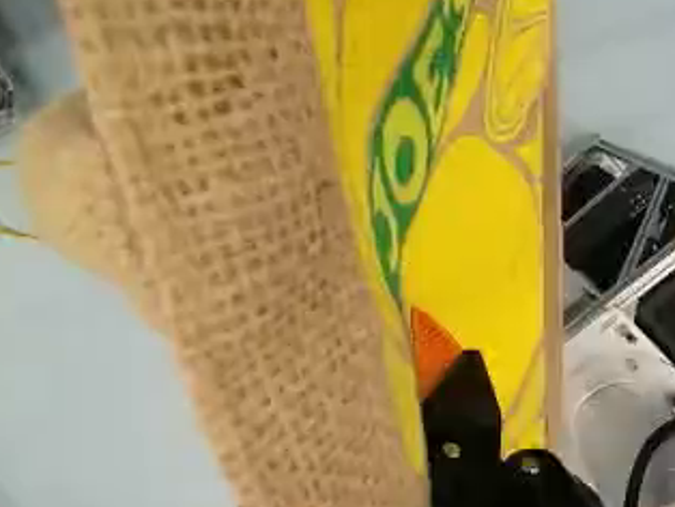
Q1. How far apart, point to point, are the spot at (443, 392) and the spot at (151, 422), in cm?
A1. Approx. 137.6 cm.

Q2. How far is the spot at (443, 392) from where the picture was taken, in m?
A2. Approx. 0.143 m.

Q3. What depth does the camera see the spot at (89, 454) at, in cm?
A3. Approx. 143.9 cm.

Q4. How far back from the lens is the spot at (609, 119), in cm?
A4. Approx. 95.0 cm.

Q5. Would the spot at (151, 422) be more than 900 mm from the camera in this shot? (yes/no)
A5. Yes.

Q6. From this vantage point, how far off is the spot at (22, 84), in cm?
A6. Approx. 109.0 cm.

